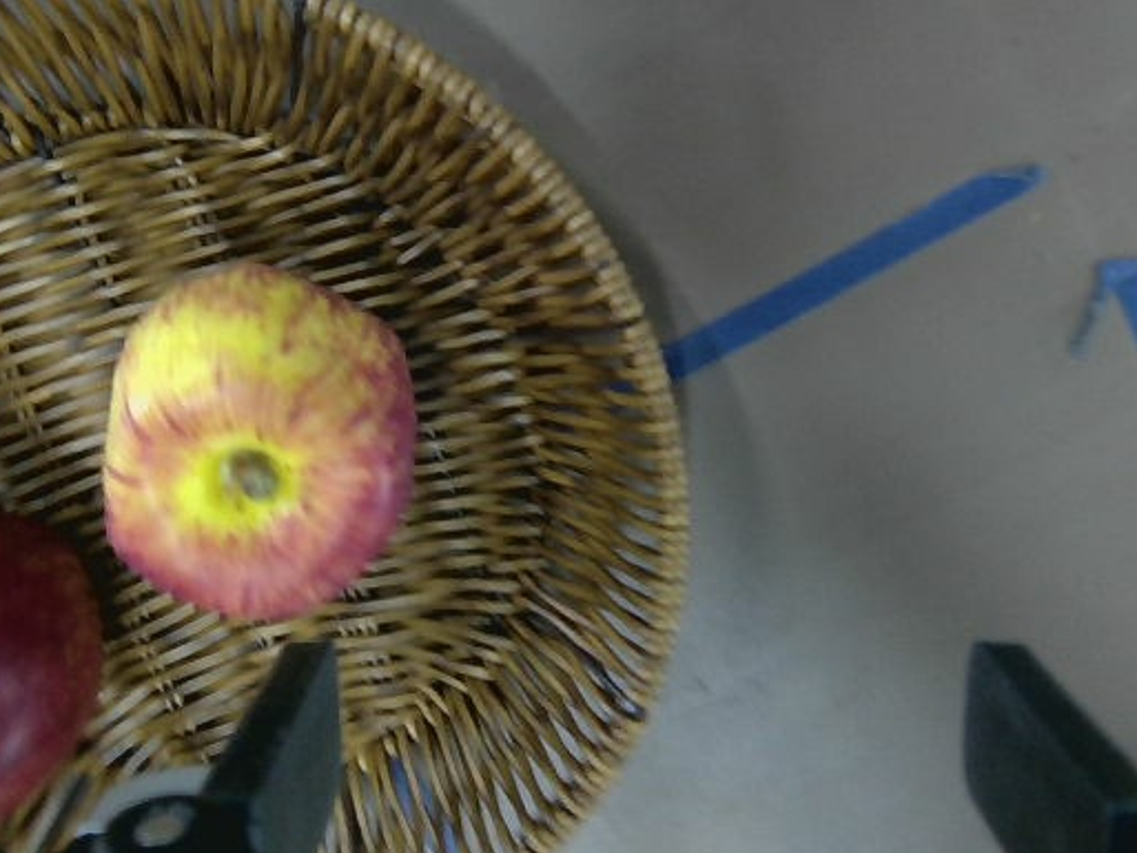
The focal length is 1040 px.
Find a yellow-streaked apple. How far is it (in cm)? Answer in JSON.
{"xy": [260, 433], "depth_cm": 21.8}
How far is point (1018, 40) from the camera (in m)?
0.262
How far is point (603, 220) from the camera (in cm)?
27.3
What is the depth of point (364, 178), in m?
0.262
